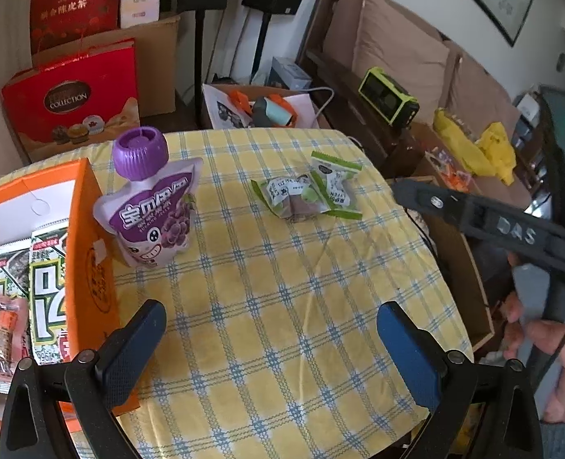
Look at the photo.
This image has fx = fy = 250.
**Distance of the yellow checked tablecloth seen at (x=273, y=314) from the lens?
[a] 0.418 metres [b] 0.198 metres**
b

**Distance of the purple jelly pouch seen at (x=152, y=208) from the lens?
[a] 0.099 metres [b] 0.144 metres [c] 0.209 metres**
b

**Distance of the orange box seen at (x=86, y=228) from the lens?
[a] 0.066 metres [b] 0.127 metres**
b

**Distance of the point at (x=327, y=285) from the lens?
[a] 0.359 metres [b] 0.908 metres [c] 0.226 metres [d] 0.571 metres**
c

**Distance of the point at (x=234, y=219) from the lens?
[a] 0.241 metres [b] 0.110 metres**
a

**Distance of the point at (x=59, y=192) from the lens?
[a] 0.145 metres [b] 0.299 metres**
a

